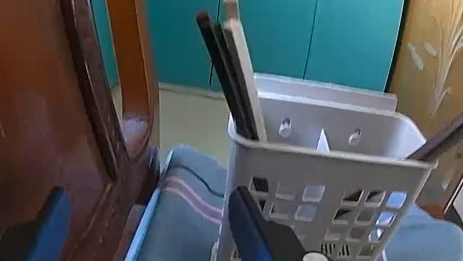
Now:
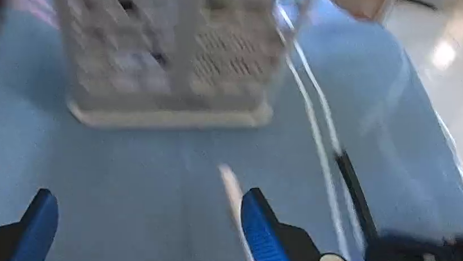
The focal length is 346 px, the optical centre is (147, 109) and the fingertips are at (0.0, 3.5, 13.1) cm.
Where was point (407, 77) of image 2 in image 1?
out of view
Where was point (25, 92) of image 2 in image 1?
out of view
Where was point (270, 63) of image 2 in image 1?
out of view
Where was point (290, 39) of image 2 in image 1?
[377, 249]
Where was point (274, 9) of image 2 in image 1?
[370, 232]
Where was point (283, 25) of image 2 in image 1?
[374, 241]
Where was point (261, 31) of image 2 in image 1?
[358, 244]
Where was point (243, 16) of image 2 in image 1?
[349, 233]
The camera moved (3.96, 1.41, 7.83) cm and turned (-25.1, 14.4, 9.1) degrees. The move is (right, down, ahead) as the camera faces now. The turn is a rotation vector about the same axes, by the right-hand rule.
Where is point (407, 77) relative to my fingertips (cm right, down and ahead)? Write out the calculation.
Match in image 1: out of view, so can't triangulate
Depth by eye ≈ 23.6 cm
Right of the camera ≈ 22.5 cm
Down from the camera ≈ -2.7 cm
Offset = (right, down, depth) − fingertips = (22.5, -2.7, 23.6) − (0.0, 3.5, 13.1) = (22.5, -6.2, 10.5) cm
Is that point where the fingertips would close? no
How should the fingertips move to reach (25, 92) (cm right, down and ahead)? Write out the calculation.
Match in image 1: out of view, so can't triangulate
Depth by eye ≈ 20.9 cm
Right of the camera ≈ -7.7 cm
Down from the camera ≈ -1.1 cm
Offset = (right, down, depth) − fingertips = (-7.7, -1.1, 20.9) − (0.0, 3.5, 13.1) = (-7.7, -4.6, 7.8) cm
Is that point where the fingertips would close? no
